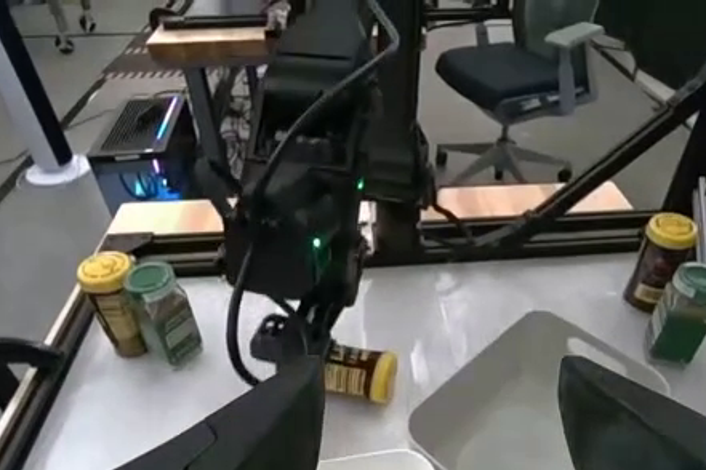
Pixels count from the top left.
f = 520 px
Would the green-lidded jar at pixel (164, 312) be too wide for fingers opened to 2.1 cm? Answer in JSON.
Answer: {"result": true}
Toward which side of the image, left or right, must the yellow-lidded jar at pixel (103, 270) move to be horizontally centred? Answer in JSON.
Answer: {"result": "right"}
